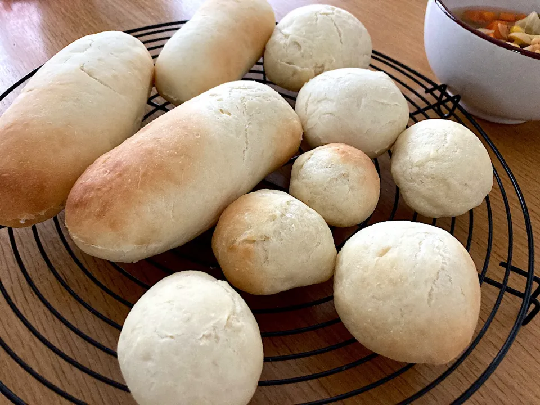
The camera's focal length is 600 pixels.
How wide is the oval bread loaf at pixel [180, 172] where the fingers would close on it? Reply in plain English. I'd put it at 6.1 centimeters.
How long is the oval bread loaf at pixel [180, 172] in actual size? Reply in plain English. It's 13.1 centimeters long.
Quick check: width of the round bread roll at pixel [408, 292]? Reply in plain English. Around 7.4 centimeters across.
Where along the depth axis is the round bread roll at pixel [408, 292], counting from the camera? Reply in plain English. It's about 27.7 centimeters away.
